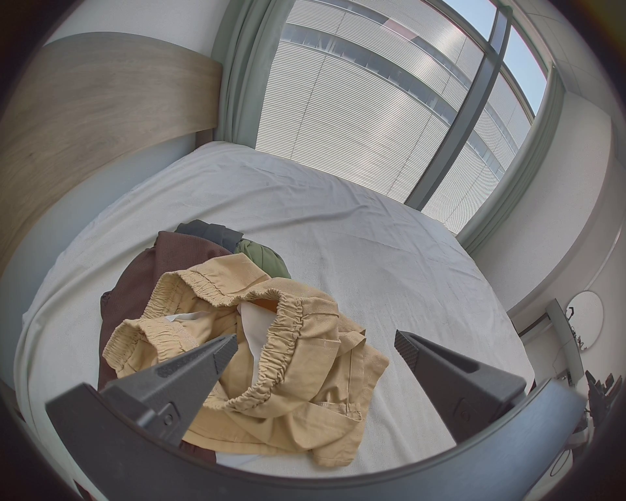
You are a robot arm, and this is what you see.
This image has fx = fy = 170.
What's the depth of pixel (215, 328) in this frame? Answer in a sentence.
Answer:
The distance from the camera to pixel (215, 328) is 16 centimeters.
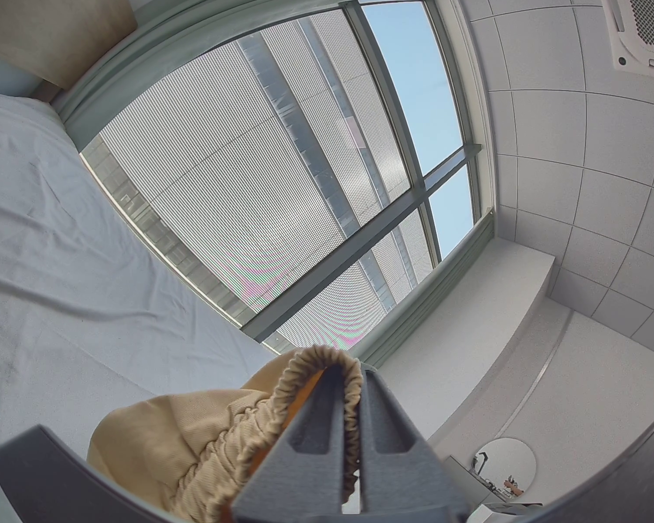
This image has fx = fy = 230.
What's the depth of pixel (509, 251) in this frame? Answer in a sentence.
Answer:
The distance from the camera to pixel (509, 251) is 215 centimeters.
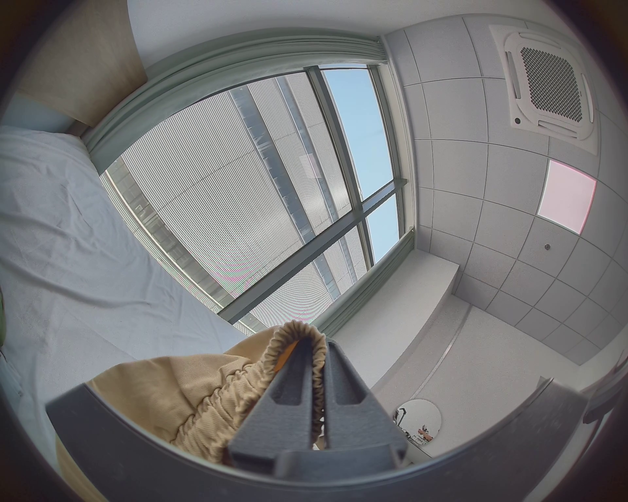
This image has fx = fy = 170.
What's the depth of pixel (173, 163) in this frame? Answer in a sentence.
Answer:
The distance from the camera to pixel (173, 163) is 76 centimeters.
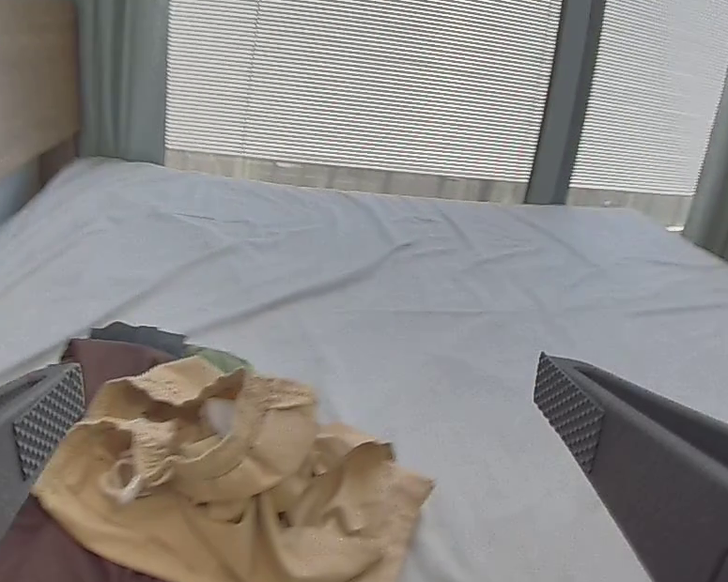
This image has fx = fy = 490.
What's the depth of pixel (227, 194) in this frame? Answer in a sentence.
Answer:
The distance from the camera to pixel (227, 194) is 125 centimeters.
